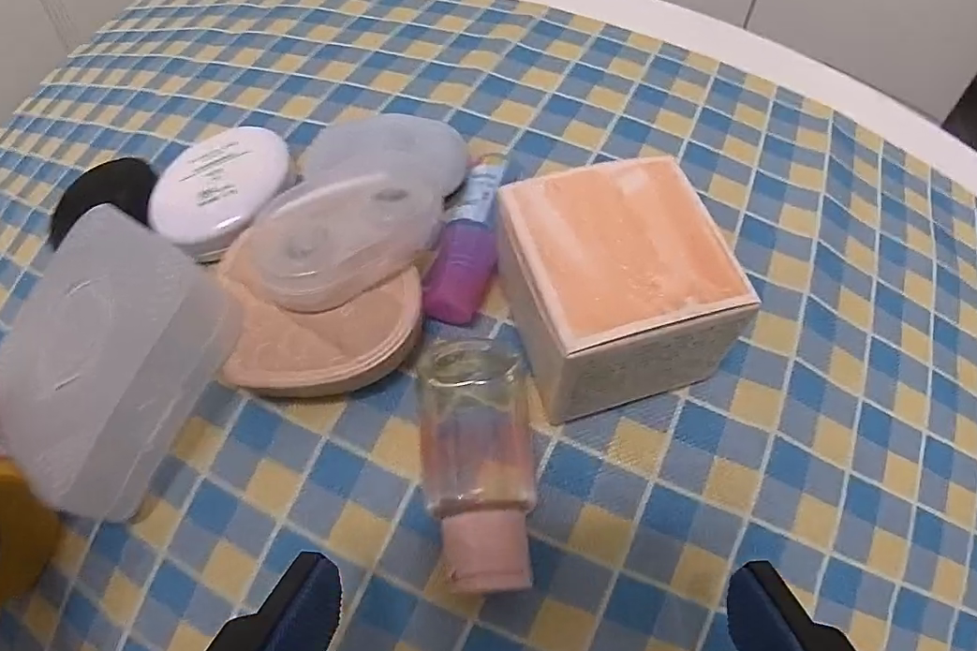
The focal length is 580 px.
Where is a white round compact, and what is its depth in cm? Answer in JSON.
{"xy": [204, 200], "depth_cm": 16.6}
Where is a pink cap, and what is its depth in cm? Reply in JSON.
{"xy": [485, 547], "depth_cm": 12.7}
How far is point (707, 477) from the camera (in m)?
0.157
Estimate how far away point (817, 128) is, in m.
0.214
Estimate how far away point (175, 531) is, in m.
0.143
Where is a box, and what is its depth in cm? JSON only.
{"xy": [630, 298], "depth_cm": 12.5}
